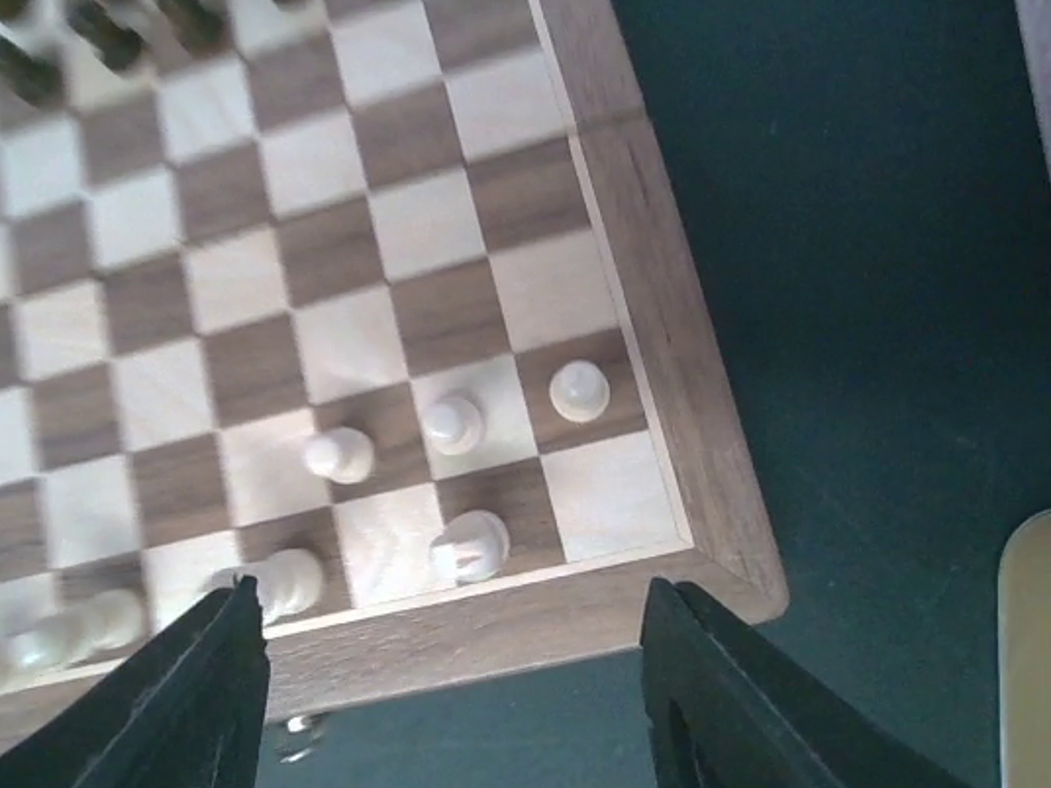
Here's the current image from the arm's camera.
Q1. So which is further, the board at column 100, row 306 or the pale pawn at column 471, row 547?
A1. The board.

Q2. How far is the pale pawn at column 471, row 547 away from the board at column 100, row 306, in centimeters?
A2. 14.0 centimeters.

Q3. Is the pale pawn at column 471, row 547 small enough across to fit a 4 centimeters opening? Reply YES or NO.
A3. YES.

